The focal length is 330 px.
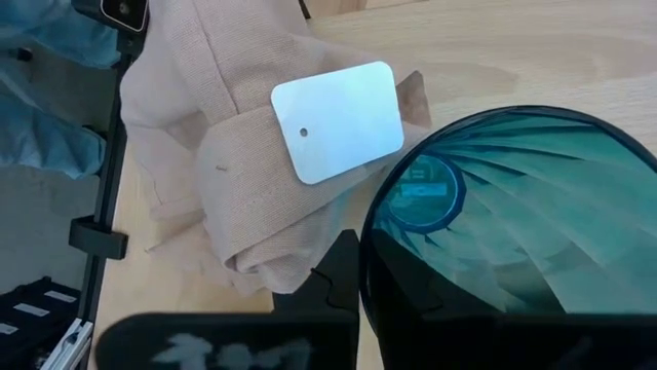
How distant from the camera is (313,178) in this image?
0.097 m

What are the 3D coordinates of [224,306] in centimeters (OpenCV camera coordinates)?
(-9.8, 11.1, 30.7)

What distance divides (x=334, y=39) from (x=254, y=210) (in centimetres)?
16.6

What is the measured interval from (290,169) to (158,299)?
0.288 m

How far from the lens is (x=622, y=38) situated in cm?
20.7

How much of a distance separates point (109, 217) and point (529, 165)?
0.330 m

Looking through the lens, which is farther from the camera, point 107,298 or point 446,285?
point 107,298

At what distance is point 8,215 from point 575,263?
5.589 ft

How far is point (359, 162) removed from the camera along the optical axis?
4.18 inches

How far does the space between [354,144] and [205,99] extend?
0.045m

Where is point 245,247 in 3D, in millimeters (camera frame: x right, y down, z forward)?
(-24, 17, 93)

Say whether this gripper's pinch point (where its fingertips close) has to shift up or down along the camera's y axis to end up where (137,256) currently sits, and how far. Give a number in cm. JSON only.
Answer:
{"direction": "down", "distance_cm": 4.6}

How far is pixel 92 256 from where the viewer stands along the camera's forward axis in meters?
0.306

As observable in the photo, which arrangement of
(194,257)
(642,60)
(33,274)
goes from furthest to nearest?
(33,274)
(194,257)
(642,60)

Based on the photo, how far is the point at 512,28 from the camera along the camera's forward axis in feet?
0.691

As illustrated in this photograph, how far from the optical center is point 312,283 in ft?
0.225

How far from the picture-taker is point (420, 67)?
0.219m

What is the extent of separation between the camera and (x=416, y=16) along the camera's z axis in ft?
0.702

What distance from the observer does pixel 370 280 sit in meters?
0.090

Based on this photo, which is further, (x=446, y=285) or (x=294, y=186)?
(x=294, y=186)

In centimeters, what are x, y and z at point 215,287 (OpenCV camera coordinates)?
(-10.6, 9.3, 30.7)

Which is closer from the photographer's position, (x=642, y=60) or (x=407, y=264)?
(x=407, y=264)

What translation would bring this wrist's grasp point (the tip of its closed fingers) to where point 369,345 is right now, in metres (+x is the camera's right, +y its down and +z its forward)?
(0.026, 0.128, 0.196)

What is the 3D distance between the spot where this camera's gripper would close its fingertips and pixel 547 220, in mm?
84

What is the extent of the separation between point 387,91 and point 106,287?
33.5 cm

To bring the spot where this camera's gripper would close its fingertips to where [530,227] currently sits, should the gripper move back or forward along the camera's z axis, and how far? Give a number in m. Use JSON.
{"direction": "forward", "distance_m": 0.030}

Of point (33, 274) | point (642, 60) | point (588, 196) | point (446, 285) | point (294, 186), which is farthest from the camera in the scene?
point (33, 274)
